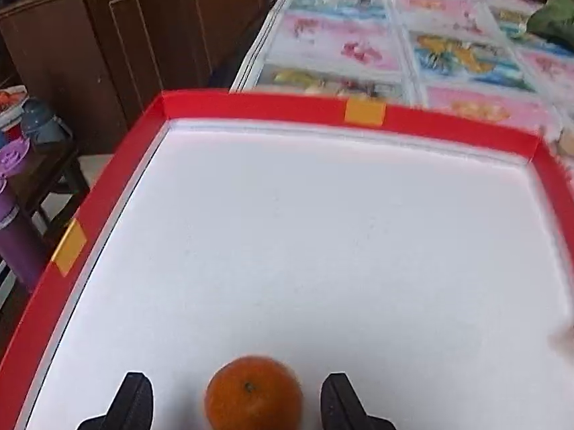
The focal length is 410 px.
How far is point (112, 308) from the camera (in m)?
0.187
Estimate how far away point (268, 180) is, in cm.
23.1
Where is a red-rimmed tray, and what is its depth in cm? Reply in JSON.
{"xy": [66, 250], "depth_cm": 18.4}
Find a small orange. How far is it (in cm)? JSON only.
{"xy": [254, 404], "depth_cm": 12.2}
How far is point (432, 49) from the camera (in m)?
0.356
